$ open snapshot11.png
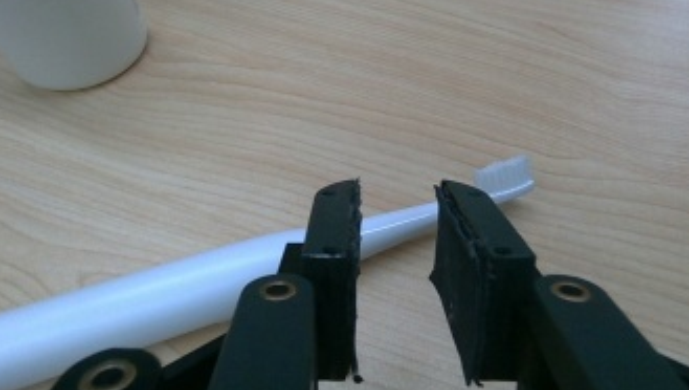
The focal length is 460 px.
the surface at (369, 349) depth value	0.157 m.
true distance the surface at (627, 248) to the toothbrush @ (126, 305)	0.183 m.
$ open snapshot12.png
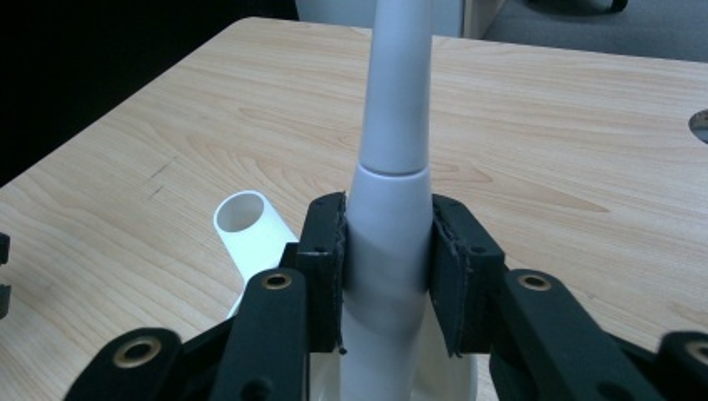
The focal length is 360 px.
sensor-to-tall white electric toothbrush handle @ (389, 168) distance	0.080 m.
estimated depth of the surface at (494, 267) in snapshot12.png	0.072 m.
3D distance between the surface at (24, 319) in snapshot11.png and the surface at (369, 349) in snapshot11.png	0.112 m.
